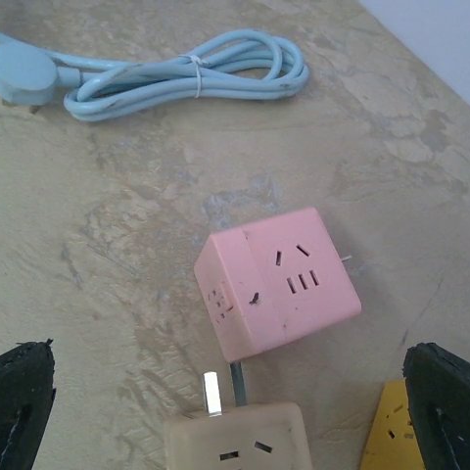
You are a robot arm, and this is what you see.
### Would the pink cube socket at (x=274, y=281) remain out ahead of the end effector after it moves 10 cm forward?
No

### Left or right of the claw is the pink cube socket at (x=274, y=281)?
Right

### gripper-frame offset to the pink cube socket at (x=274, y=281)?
Right 2.1 cm, down 2.7 cm, forward 7.9 cm

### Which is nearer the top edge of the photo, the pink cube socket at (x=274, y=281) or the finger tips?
The pink cube socket at (x=274, y=281)

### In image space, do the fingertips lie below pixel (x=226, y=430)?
No

